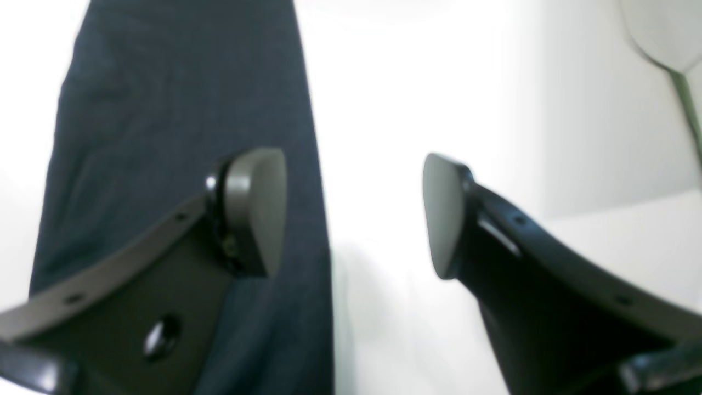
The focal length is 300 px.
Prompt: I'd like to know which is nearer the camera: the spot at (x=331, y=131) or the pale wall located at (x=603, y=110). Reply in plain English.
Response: Going with the spot at (x=331, y=131).

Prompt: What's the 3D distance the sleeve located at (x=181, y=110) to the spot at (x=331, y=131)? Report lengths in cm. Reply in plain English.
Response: Estimated: 9 centimetres.

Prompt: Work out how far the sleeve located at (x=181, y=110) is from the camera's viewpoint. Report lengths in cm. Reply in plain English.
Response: The sleeve located at (x=181, y=110) sits about 18 centimetres away.

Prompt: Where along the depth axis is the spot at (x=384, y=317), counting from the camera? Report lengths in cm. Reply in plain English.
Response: Its depth is about 15 centimetres.

